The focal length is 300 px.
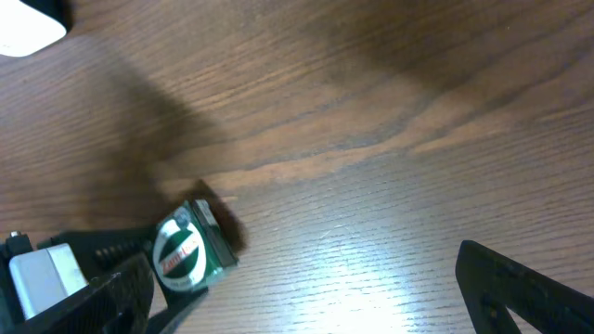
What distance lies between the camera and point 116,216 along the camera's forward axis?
29.5 cm

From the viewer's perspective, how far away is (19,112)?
13.00 inches

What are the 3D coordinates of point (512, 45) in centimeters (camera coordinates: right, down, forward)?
(13.5, -7.4, 18.4)

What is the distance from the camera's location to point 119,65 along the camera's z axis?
281mm

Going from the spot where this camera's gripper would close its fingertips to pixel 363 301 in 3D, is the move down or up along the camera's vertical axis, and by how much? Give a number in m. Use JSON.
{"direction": "down", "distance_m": 0.066}

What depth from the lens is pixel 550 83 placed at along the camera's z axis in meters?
0.179

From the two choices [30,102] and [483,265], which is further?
[30,102]

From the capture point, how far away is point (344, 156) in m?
0.221

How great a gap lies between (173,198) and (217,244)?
0.224 feet

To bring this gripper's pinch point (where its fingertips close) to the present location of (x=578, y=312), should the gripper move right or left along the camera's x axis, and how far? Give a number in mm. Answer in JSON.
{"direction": "right", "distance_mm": 55}

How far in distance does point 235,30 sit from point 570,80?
8.98 inches

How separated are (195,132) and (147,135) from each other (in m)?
0.053

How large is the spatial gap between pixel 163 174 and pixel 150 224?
51 mm

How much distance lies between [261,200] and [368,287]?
0.105 metres

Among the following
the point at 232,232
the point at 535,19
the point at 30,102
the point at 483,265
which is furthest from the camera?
the point at 30,102

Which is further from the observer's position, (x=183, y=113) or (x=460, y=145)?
(x=183, y=113)

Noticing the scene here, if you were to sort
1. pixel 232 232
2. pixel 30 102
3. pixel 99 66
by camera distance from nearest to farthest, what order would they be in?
pixel 232 232
pixel 99 66
pixel 30 102

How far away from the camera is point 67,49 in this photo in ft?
0.987

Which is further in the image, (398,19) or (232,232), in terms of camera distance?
(232,232)

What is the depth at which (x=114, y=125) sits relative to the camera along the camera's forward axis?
0.944ft

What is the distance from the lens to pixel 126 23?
0.905 ft

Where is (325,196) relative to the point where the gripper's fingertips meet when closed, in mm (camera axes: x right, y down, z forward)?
(24, -12, 133)

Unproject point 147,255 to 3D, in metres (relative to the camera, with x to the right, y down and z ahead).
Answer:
(-0.123, 0.075, 0.249)

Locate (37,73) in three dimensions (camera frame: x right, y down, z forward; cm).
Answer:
(-27.2, -9.8, 31.6)

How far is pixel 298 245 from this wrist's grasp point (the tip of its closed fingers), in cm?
14.5

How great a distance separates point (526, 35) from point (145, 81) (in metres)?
0.292

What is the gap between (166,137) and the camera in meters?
0.270
